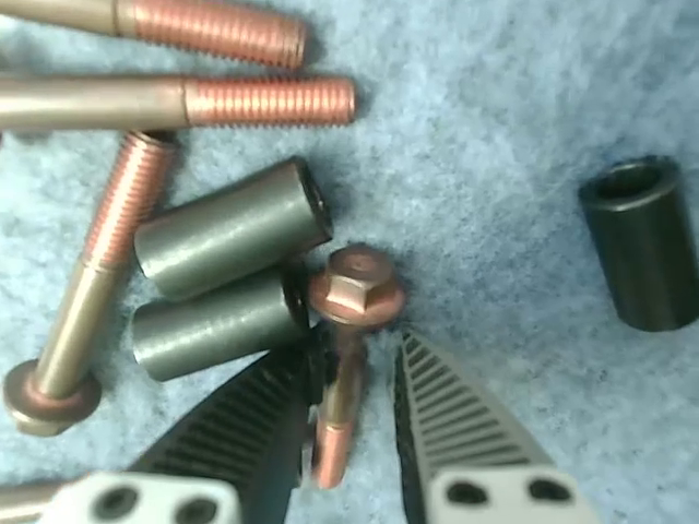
[request] Is the point at (114, 223) more than 20cm from where the picture was taken? Answer yes or no.
[reply] no
[request] Distance of the point at (190, 185) relative to the point at (348, 302) (cm)? Digits only.
[reply] 4.0
[request] More than 6.1cm between the camera and the point at (593, 178)? Answer yes or no.
[reply] yes
[request] Please report the distance between the lens and the point at (198, 408). Answer in cm. Digits only.
[reply] 9.5
